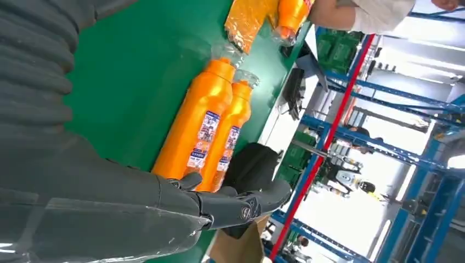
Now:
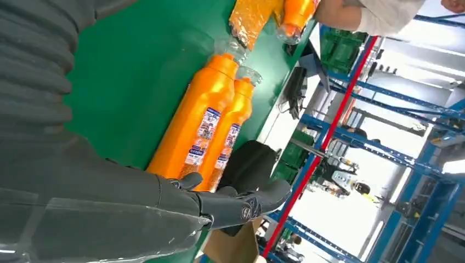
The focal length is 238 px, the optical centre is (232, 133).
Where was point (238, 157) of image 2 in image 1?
[240, 160]
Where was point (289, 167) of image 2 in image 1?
[293, 168]
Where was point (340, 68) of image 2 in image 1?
[339, 68]
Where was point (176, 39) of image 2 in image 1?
[174, 46]
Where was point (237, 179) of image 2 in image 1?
[240, 181]
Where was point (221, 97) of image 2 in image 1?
[219, 100]
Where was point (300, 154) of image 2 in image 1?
[302, 155]
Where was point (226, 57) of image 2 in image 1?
[223, 61]
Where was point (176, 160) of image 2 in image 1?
[179, 163]
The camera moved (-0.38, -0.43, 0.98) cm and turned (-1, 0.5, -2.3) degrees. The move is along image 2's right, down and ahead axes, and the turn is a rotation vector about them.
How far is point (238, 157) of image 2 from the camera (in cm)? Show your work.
In image 1: (240, 160)
Lens distortion: small
Without the rotation = (240, 160) rotated by (1, -0.5, 2.3) degrees = (237, 156)
Shift in x = 237 - 238 = -1 px, too small to triangulate
Depth by eye ≈ 66.3 cm
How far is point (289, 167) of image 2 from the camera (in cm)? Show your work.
In image 1: (293, 168)
Lens distortion: small
Without the rotation = (293, 168) rotated by (1, -0.5, 2.3) degrees = (289, 166)
Shift in y = 166 - 167 = -1 px, too small to triangulate
Depth by eye ≈ 259.4 cm
